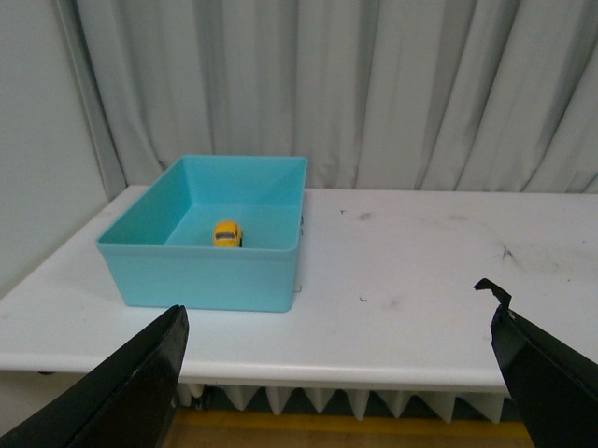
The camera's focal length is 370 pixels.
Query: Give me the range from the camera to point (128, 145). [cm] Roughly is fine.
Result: 70
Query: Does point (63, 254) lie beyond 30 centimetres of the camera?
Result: yes
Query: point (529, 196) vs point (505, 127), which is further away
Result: point (529, 196)
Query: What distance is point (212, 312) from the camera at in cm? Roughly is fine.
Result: 48
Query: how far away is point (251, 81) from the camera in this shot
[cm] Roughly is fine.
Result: 63
